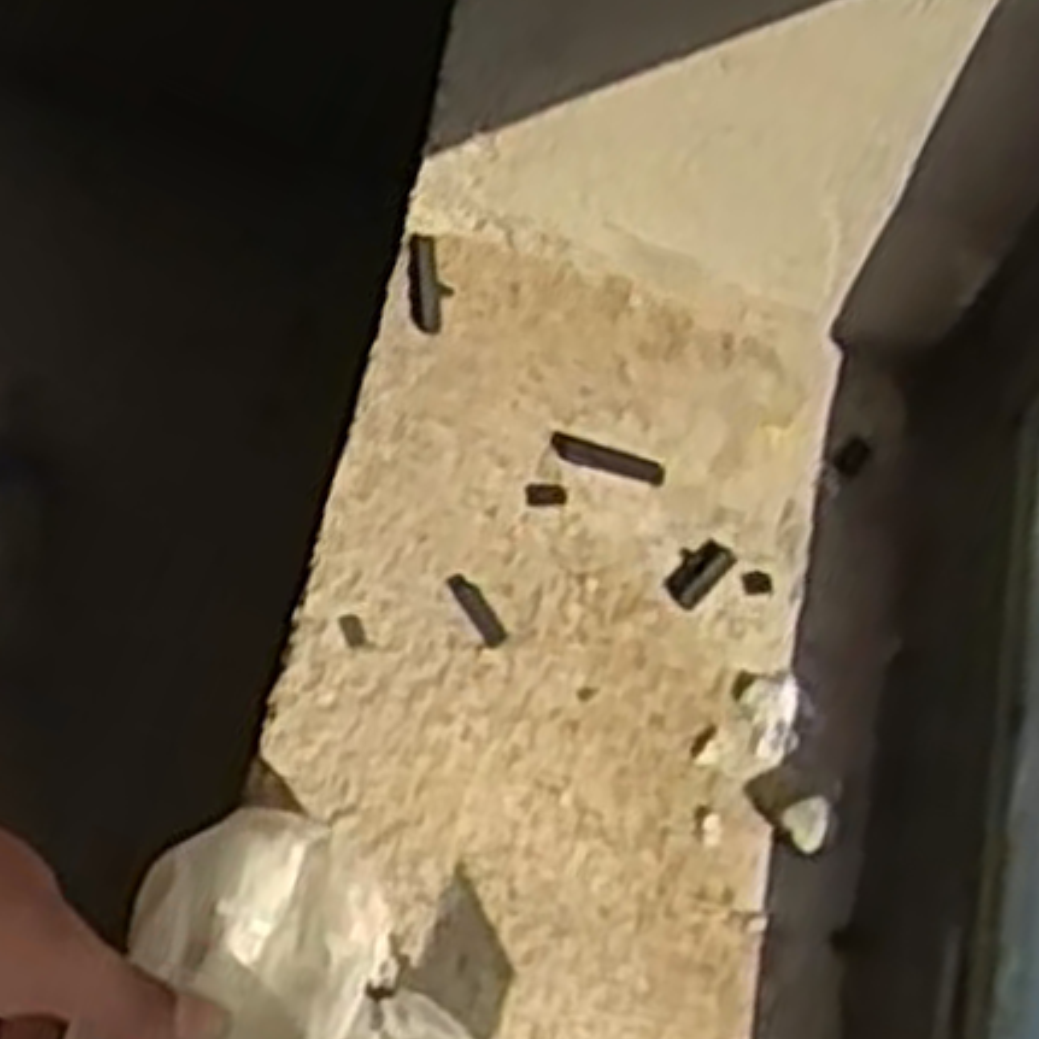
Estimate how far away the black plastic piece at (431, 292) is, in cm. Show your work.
Opposite edges: (426, 233), (430, 338)
Actual size ~ 4.0 cm
Size in pixels = sqrt((430 - 426)**2 + (338 - 233)**2) = 105 px
Focal length ~ 1900 px
Depth = focal length * actual size / size in pixels = 1900 * 4.0 / 105 = 72.4 cm
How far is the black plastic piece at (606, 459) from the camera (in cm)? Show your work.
Opposite edges: (547, 444), (664, 479)
Actual size ~ 4.5 cm
Size in pixels = sqrt((664 - 547)**2 + (479 - 444)**2) = 122 px
Depth = focal length * actual size / size in pixels = 1900 * 4.5 / 122 = 70.1 cm
